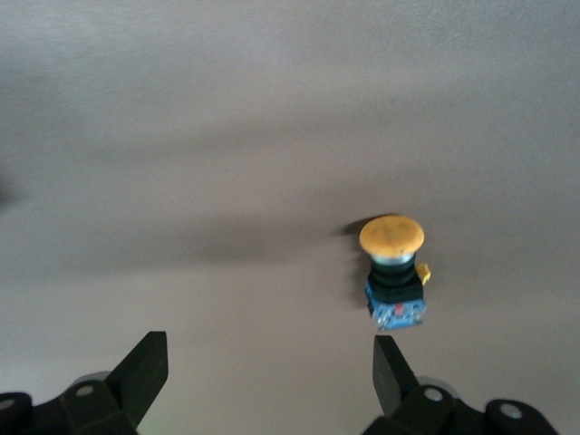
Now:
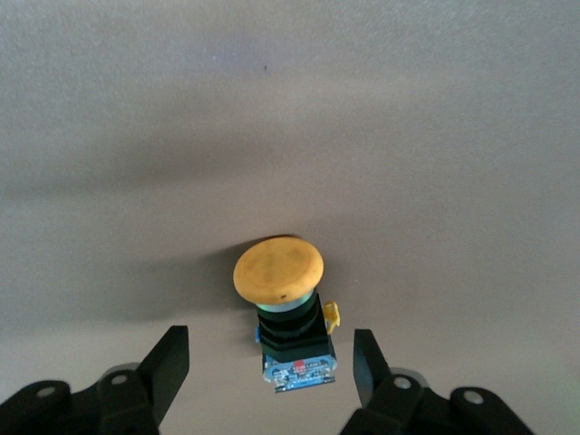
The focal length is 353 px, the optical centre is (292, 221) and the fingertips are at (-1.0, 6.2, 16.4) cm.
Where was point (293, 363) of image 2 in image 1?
[395, 306]
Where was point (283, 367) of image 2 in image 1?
[387, 308]
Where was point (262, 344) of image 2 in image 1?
[372, 292]
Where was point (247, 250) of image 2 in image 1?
[367, 224]
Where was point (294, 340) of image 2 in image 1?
[397, 287]
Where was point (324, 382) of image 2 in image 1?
[414, 325]
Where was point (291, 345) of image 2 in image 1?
[394, 291]
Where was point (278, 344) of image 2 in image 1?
[386, 290]
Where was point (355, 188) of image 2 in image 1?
[442, 175]
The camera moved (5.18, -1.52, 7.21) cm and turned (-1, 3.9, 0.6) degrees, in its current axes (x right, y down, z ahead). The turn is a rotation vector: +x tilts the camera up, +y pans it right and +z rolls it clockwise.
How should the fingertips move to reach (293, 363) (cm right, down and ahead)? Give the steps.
In image 1: (395, 306)
Lens distortion: small
Corrected for the turn = (395, 306) rotated by (1, -3.9, -0.6) degrees = (370, 297)
Shift in x = 370 - 293 = 77 px
Pixels from centre = 370 - 292 = 78 px
Depth = (focal length · move right - pixels from centre · move ahead) / shift = (353 · 5.18 - 78 · 7.21) / 77 = (1828.54 - 562.38) / 77 = 1266.16 / 77 = 16.4 cm
Right of the camera = (x - centre x) · depth / focal length = (293 - 292) · 16.4 / 353 = 0.0 cm
Down from the camera = (y - centre y) · depth / focal length = (363 - 221) · 16.4 / 353 = 6.6 cm
From the fingertips = (right, down, depth) - fingertips = (0.0, 6.6, 16.4) - (-1.0, 6.2, 16.4) = (1.0, 0.4, 0.0) cm
Is that point where the fingertips would close? yes
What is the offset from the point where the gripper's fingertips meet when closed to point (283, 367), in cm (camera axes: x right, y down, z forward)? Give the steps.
In image 1: (387, 308)
Lens distortion: small
Corrected for the turn = (387, 308) rotated by (1, -3.9, -0.6) degrees = (362, 299)
Shift in x = 362 - 283 = 79 px
Pixels from centre = 362 - 292 = 70 px
Depth = (focal length · move right - pixels from centre · move ahead) / shift = (353 · 5.18 - 70 · 7.21) / 79 = (1828.54 - 504.7) / 79 = 1323.84 / 79 = 16.8 cm
Right of the camera = (x - centre x) · depth / focal length = (283 - 292) · 16.8 / 353 = -0.4 cm
Down from the camera = (y - centre y) · depth / focal length = (367 - 221) · 16.8 / 353 = 6.9 cm
From the fingertips = (right, down, depth) - fingertips = (-0.4, 6.9, 16.8) - (-1.0, 6.2, 16.4) = (0.6, 0.7, 0.4) cm
Is that point where the fingertips would close? yes
